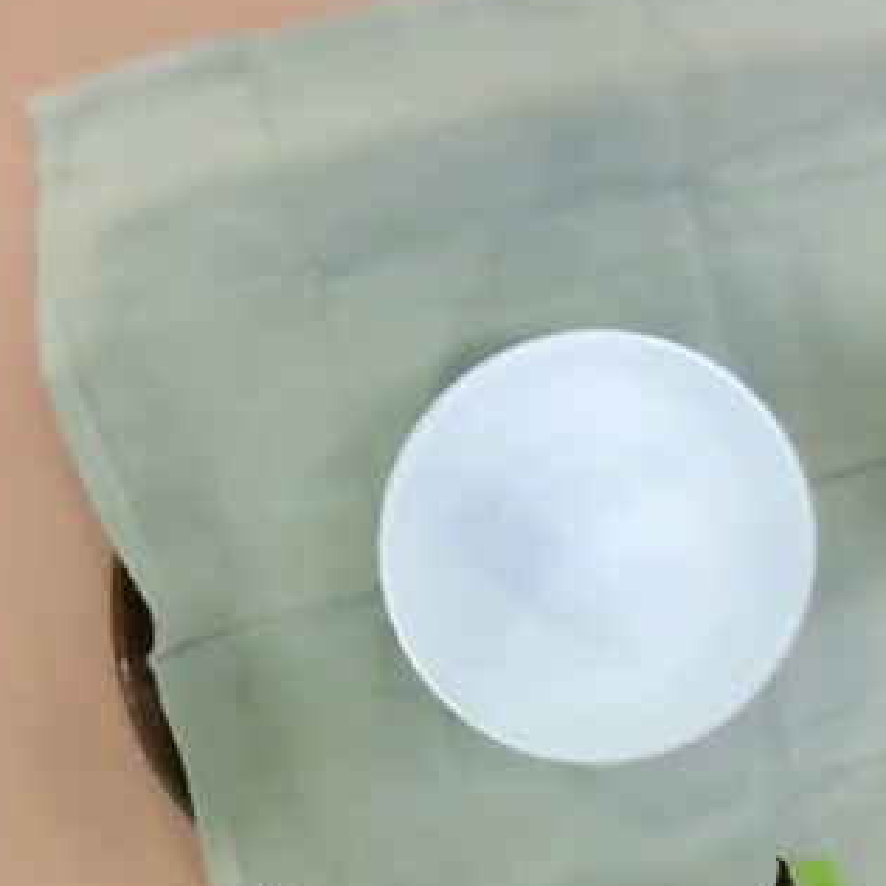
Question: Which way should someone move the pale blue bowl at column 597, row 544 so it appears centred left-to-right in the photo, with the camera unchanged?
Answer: Left.

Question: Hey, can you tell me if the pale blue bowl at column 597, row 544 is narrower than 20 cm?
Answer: Yes.

